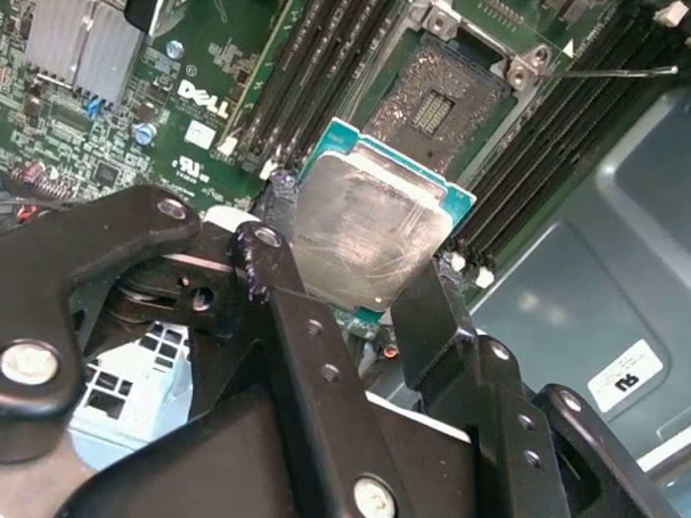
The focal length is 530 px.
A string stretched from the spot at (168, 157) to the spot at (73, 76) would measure 57 mm.
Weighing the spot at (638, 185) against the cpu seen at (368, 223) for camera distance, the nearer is the cpu seen at (368, 223).
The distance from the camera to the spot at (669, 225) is 231 mm.
